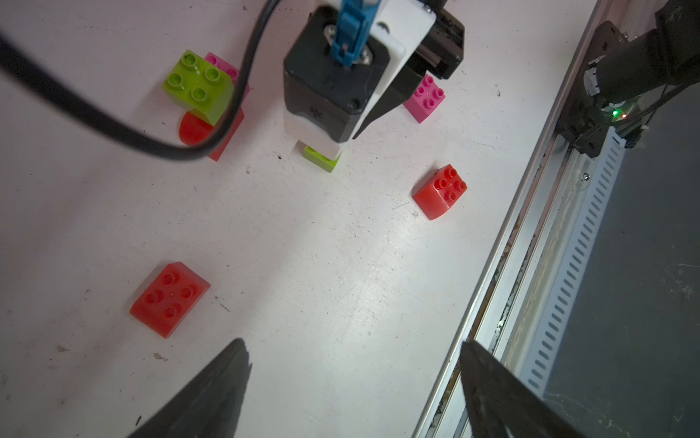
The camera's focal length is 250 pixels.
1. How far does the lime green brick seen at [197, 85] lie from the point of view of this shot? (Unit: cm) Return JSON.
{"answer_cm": 16.5}
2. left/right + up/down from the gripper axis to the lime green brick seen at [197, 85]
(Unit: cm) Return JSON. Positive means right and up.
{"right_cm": -10.3, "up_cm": 8.7}
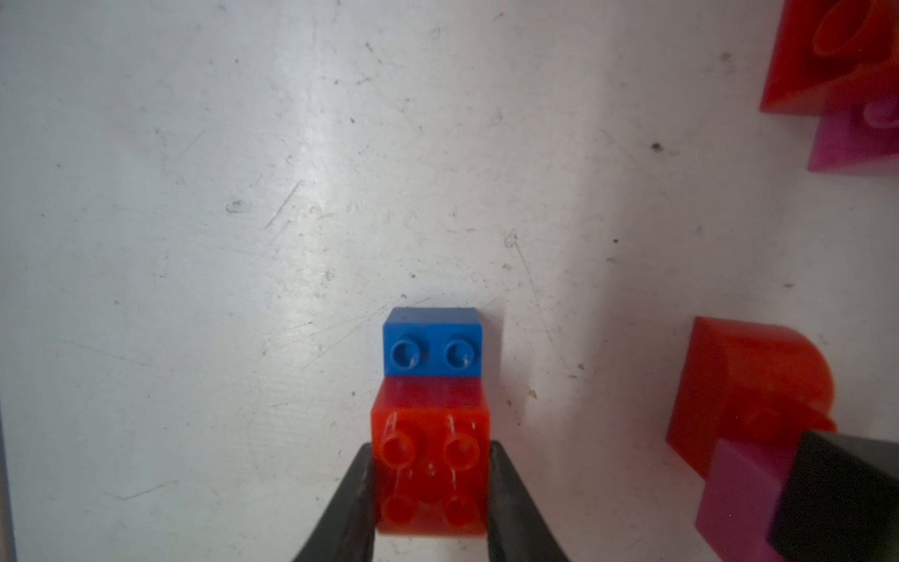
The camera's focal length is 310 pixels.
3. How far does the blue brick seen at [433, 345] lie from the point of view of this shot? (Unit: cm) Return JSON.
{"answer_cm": 10.0}
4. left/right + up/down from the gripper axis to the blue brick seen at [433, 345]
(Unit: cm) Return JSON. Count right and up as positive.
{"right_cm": -0.1, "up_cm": 2.6}
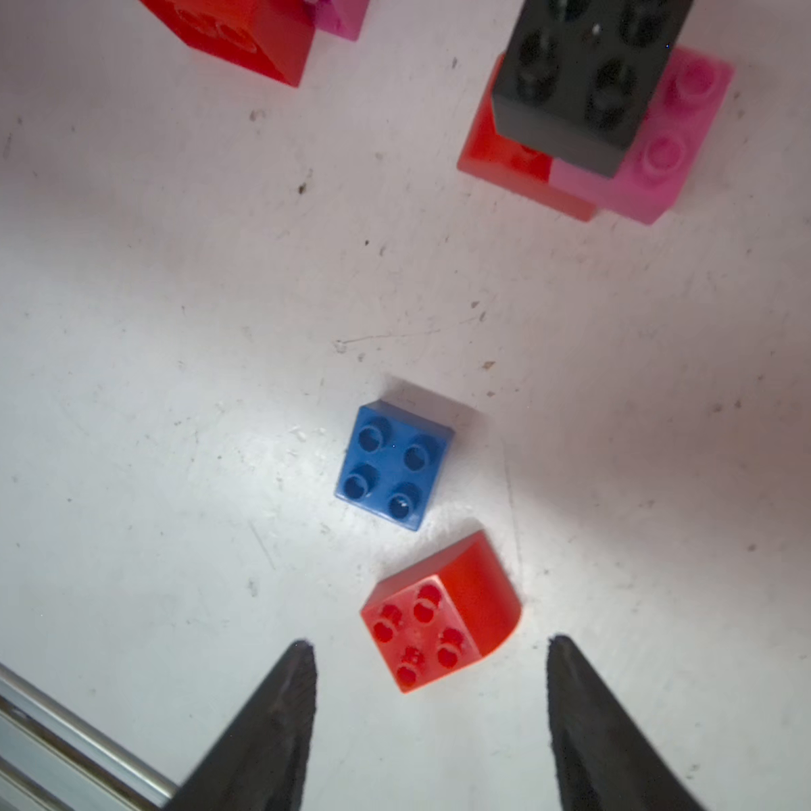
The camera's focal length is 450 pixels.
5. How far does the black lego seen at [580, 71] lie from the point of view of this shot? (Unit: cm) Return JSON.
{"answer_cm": 9.9}
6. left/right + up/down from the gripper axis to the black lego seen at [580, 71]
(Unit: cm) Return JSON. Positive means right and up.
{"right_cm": 3.0, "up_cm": 10.4}
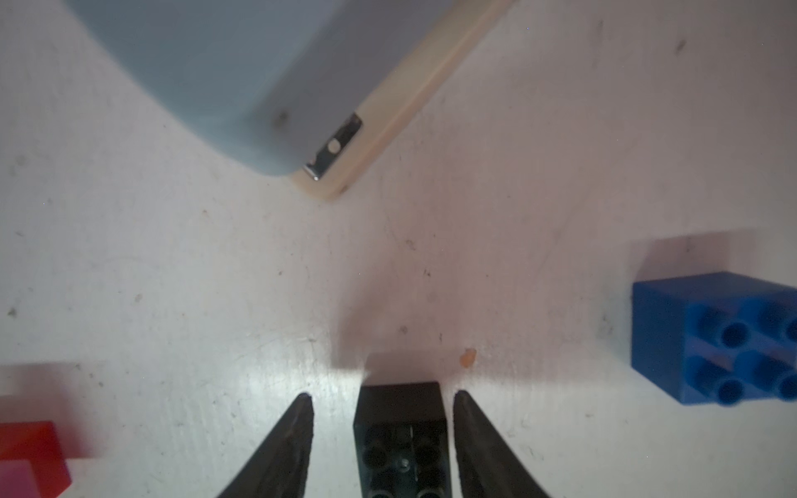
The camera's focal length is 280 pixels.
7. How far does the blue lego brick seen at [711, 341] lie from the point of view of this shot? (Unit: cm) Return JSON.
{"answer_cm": 8.5}
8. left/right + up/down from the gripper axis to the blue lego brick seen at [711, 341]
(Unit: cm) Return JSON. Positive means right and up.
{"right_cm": 9.9, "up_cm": 2.6}
